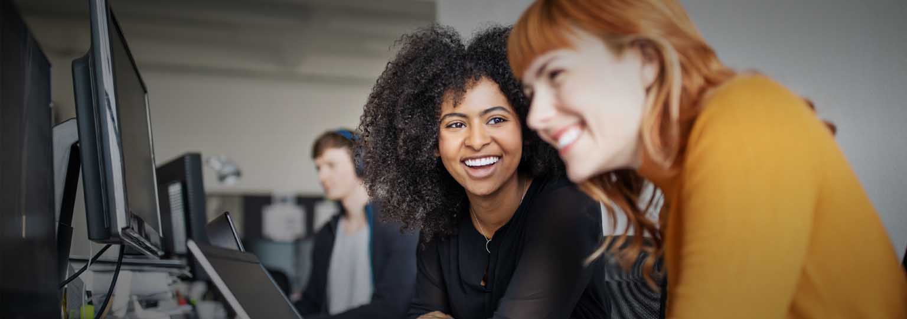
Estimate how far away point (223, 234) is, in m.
1.53
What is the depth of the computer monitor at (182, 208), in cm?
191.2
